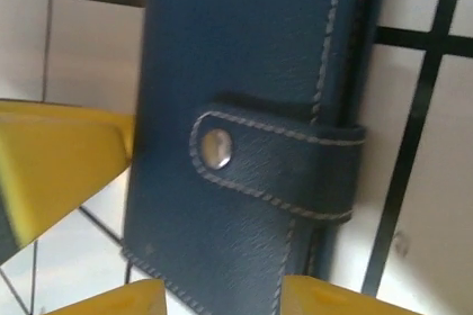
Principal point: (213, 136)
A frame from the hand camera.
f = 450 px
Prompt: Could you work out the 3D offset from the gripper's fingertips to the navy wallet? Three numbers please, in meters, along the camera axes: x right, y down, z forward.
Response: 0.009, -0.061, 0.013

Prompt: What move, in meters along the camera axes (x right, y down, z forward), would bring the gripper's fingertips exactly to the round metal stud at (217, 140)?
Response: -0.001, -0.033, 0.019

